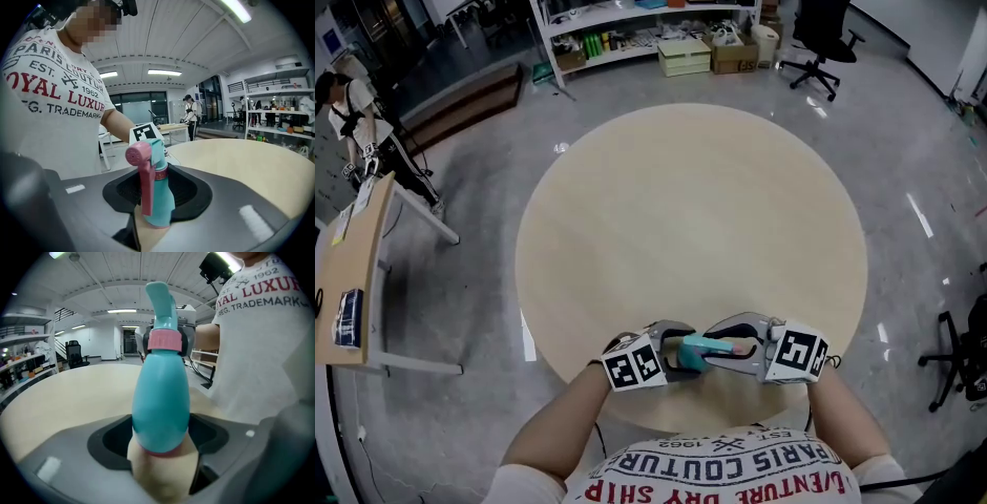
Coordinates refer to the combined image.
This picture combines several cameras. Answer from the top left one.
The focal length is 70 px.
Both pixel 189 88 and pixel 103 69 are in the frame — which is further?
pixel 189 88

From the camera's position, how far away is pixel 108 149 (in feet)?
8.838

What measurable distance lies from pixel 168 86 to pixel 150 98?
1216 millimetres

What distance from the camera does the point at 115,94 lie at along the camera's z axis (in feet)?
11.741

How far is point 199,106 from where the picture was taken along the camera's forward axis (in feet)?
13.467

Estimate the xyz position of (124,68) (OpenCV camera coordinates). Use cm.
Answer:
(-115.1, -209.4, 205.0)

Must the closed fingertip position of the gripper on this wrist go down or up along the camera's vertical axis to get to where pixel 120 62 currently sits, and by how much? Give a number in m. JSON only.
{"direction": "up", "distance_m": 1.924}

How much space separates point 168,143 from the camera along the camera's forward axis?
9.059 feet

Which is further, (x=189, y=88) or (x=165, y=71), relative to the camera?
(x=189, y=88)

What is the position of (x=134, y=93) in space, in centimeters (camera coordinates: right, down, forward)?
(-130.7, -197.0, 386.3)

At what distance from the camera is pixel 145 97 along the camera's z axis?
4.057 metres

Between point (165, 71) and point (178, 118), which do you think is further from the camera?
point (178, 118)

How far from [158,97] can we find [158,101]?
0.212 metres

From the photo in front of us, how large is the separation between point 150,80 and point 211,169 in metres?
3.972

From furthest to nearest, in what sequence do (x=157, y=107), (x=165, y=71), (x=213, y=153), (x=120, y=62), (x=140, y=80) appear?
1. (x=157, y=107)
2. (x=140, y=80)
3. (x=165, y=71)
4. (x=120, y=62)
5. (x=213, y=153)

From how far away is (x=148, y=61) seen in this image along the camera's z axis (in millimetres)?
1750

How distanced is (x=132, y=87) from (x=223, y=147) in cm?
417.0

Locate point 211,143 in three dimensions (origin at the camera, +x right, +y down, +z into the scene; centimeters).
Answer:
(41.8, 11.8, 49.5)

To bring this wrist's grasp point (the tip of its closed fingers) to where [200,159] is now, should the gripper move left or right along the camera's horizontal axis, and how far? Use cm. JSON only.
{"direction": "right", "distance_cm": 23.4}

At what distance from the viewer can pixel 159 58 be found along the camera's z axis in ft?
5.867

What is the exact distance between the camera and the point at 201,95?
4.544 meters

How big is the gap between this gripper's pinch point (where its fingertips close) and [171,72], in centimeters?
288.1

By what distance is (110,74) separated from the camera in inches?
70.86

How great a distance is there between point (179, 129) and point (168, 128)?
268 millimetres

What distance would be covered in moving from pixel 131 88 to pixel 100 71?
1.848 m

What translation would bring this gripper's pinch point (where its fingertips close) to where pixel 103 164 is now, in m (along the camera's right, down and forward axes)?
(-1.521, 0.976, 1.594)

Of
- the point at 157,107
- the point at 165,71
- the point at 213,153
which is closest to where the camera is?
the point at 213,153
